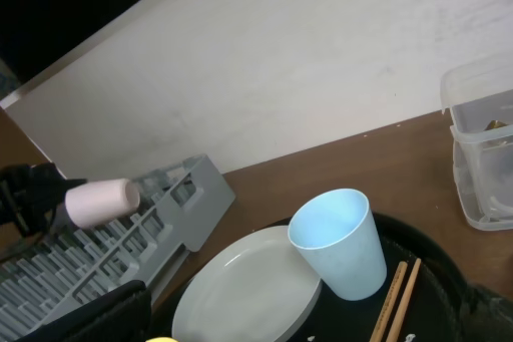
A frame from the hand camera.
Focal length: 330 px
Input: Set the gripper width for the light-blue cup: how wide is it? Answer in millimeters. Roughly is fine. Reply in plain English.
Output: Approximately 66 millimeters.
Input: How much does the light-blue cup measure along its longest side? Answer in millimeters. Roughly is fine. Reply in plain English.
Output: 102 millimeters, roughly.
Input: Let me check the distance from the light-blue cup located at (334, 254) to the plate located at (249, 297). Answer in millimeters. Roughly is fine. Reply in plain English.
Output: Best guess: 160 millimeters.
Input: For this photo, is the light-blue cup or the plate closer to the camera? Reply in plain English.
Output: The light-blue cup sits closer.
